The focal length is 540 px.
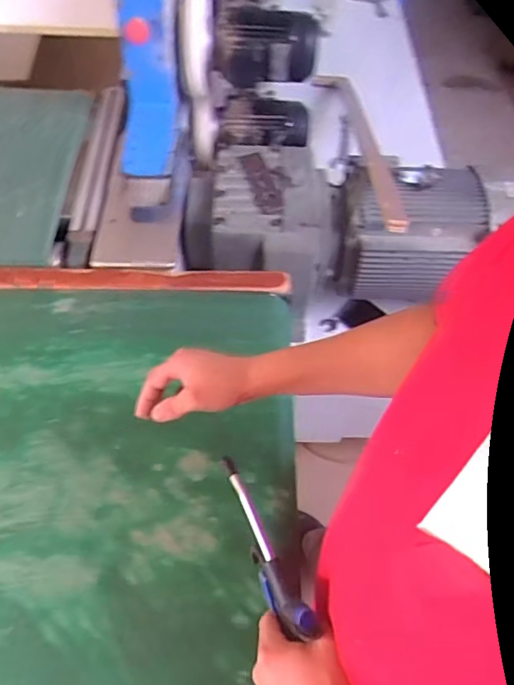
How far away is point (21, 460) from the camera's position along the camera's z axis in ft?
2.277

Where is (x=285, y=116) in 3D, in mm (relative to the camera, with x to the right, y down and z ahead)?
(62, -490, 1180)

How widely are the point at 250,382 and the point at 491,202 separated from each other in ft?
2.278

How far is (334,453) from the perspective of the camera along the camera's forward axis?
166.7 centimetres

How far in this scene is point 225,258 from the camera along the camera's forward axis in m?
1.025

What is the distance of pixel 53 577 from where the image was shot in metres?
0.620

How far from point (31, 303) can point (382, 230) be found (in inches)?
24.67

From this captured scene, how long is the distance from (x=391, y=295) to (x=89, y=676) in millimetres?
840

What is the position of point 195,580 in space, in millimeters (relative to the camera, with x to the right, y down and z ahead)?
(-70, 272, 622)

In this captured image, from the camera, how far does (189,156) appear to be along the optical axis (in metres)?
1.175

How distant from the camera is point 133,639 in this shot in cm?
59.1

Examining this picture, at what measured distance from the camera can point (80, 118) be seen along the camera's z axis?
1.104 m

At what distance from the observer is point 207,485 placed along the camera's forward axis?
2.243ft

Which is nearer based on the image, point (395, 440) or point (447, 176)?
point (395, 440)

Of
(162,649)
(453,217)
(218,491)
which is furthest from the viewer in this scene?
(453,217)

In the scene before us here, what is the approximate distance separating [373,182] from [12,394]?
729 millimetres

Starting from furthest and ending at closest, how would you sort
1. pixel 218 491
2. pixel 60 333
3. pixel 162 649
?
pixel 60 333 > pixel 218 491 > pixel 162 649

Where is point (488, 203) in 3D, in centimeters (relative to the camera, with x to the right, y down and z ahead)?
(42.9, -25.9, 101.2)

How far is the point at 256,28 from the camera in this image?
3.260ft

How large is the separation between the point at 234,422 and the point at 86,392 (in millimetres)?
211

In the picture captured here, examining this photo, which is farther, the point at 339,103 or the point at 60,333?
the point at 339,103

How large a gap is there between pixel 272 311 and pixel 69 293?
317 mm

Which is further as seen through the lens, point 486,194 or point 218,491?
point 486,194
